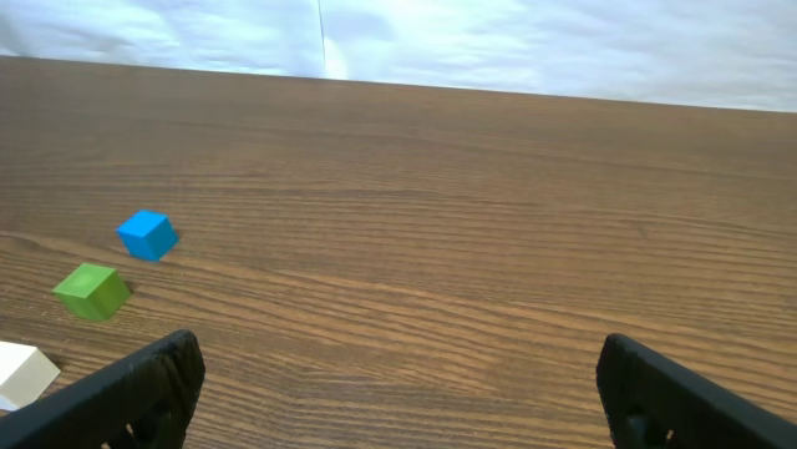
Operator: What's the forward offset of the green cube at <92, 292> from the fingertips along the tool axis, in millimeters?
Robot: 133
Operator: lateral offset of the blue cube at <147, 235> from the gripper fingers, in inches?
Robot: 7 left
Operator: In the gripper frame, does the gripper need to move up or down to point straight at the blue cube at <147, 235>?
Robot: down
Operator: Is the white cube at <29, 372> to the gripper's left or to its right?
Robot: left
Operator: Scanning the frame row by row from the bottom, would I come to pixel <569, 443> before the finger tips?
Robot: yes
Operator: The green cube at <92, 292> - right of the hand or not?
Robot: no
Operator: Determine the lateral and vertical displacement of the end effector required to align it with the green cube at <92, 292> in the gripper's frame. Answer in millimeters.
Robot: 198 left / 85 down
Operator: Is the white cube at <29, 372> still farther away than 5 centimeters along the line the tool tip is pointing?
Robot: yes
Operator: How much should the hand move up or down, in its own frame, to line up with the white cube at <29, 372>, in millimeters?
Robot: 102 down
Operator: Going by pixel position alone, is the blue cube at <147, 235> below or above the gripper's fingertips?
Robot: above
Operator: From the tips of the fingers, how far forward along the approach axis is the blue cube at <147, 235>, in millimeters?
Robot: 188
